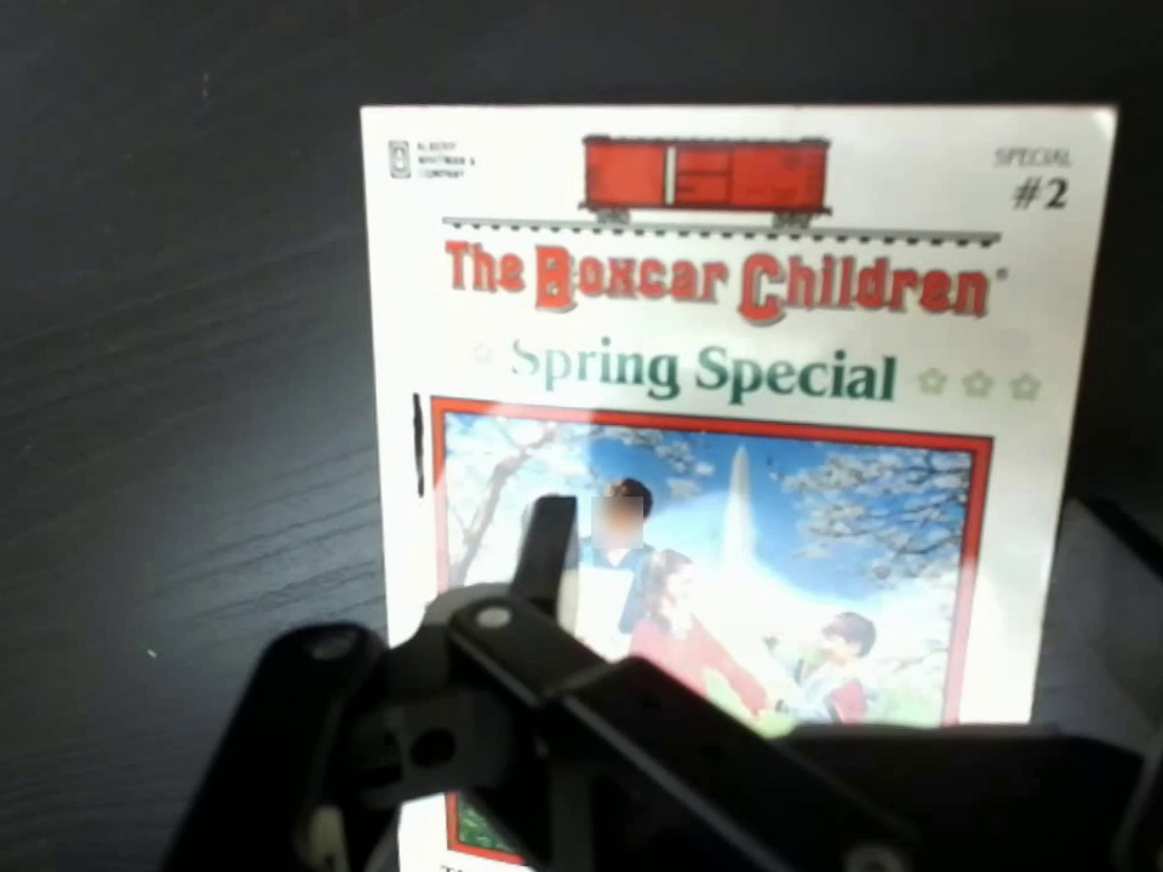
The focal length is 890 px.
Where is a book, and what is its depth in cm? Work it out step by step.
Position in the image: (731, 307)
Opposite edges: (379, 421), (1070, 419)
Span in the image = sqrt((1070 - 379)^2 + (421 - 419)^2) = 691 px
True span ≈ 14.1 cm
Distance = focal length * true span / span in the image = 890 * 14.1 / 691 = 18.2 cm
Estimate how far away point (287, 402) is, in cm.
20.1
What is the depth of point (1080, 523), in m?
0.152
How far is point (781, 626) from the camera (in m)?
0.187
